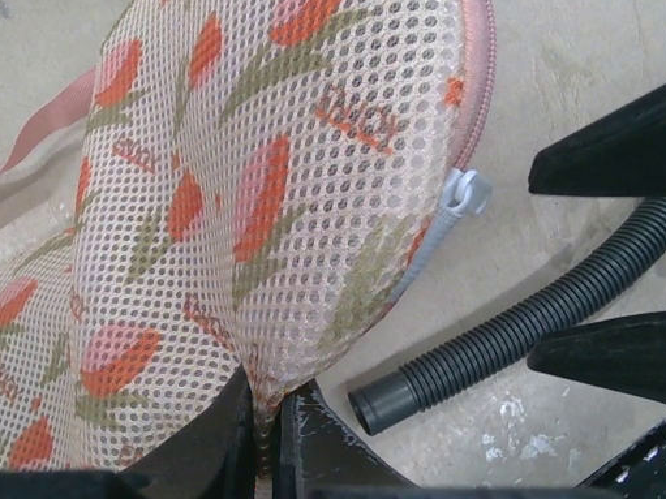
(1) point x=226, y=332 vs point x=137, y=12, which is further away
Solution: point x=137, y=12
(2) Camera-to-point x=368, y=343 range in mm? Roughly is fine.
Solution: 286 mm
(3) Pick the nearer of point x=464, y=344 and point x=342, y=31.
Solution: point x=342, y=31
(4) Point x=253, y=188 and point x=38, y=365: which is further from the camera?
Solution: point x=38, y=365
